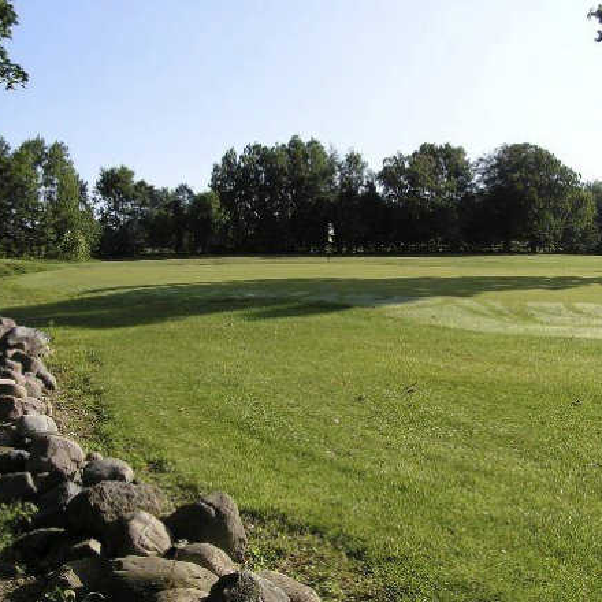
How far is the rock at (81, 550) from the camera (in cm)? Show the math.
Edge pixels: (67, 552), (101, 547)
Physical size ~ 26.6 cm
Apparent size = sqrt((101 - 67)**2 + (552 - 547)**2) = 34 px
Focal length ~ 660 px
Depth = focal length * physical size / apparent size = 660 * 26.6 / 34 = 516.4 cm
